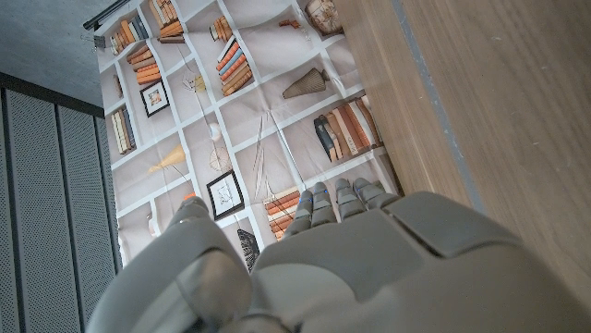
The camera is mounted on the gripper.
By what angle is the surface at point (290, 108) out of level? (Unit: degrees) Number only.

88

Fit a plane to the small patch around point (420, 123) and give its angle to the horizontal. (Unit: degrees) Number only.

0

